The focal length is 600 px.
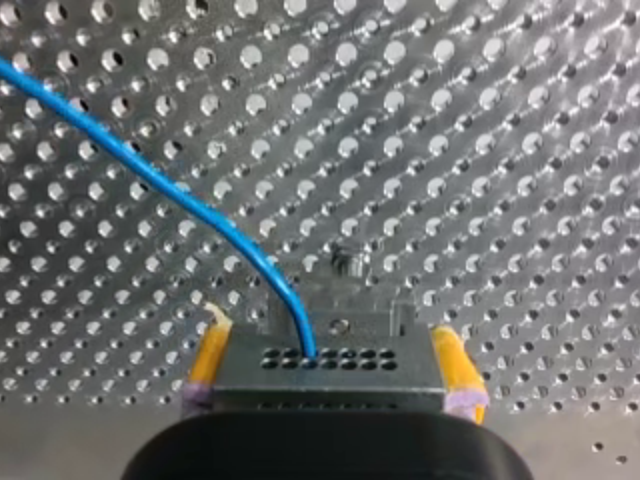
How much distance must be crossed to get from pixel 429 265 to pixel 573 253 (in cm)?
6.8

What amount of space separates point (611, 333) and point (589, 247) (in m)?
0.053

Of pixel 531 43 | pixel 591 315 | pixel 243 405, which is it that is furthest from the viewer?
pixel 591 315

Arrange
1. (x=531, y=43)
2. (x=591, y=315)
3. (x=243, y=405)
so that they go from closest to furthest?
(x=243, y=405)
(x=531, y=43)
(x=591, y=315)

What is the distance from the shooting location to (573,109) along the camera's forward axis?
259 mm

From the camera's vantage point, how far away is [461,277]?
0.980 ft

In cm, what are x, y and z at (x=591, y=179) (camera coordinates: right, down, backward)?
(12.2, -2.7, -27.2)

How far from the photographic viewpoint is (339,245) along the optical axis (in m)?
0.295

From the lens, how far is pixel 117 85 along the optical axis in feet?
0.877

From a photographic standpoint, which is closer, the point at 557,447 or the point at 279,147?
the point at 279,147

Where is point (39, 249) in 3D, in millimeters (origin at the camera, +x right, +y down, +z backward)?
(-142, 5, -307)

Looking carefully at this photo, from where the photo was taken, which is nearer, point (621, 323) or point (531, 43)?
point (531, 43)

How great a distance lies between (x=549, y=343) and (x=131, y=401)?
23.7 cm

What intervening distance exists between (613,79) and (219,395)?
0.739 ft

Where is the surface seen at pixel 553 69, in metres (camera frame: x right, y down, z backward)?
(0.096, -0.071, -0.252)

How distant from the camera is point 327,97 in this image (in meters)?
0.264

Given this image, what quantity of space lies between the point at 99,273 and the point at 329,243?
0.396 feet

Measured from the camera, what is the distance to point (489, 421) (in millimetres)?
342

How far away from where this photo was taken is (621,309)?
30.2 centimetres

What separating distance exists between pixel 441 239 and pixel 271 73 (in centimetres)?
11.0

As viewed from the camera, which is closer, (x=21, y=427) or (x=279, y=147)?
(x=279, y=147)

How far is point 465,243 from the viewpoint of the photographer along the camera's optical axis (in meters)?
0.290

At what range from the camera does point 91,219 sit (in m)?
0.297
